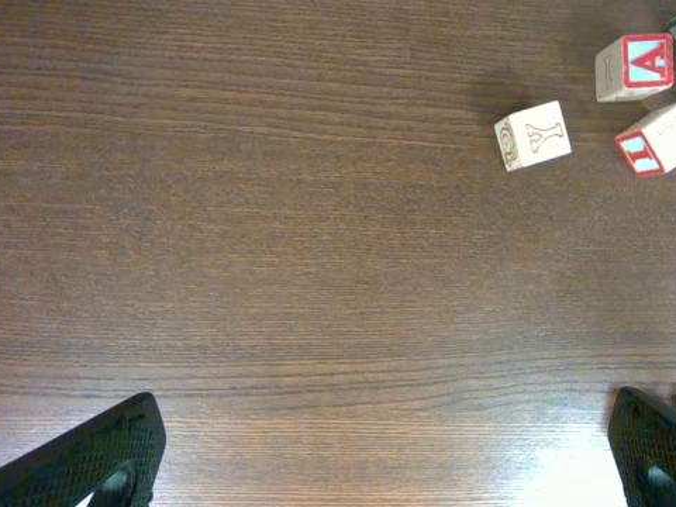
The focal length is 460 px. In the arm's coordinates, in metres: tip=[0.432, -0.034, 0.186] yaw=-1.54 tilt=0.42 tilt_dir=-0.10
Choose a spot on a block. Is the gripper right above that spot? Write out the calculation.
Block: at (659, 142)
Where the gripper would land: (371, 295)
Offset right in the picture ≈ 0.165 m
Offset up in the picture ≈ 0.092 m
Picture right, in the arm's axes = (cos(yaw), sin(yaw)) = (cos(-1.54), sin(-1.54)) = (0.031, -1.000)
Picture up, in the arm's axes = (-sin(yaw), cos(yaw)) = (1.000, 0.031)
Move = offset right × picture right + offset up × picture up = 0.165 × (0.031, -1.000) + 0.092 × (1.000, 0.031) = (0.097, -0.162) m
Goal = tip + move = (0.432, -0.034) + (0.097, -0.162) = (0.529, -0.196) m
Distance to move = √(0.097² + (-0.162)²) = 0.189 m
Lined up (within 0.02 m)? 0.189 ≥ 0.02, so no
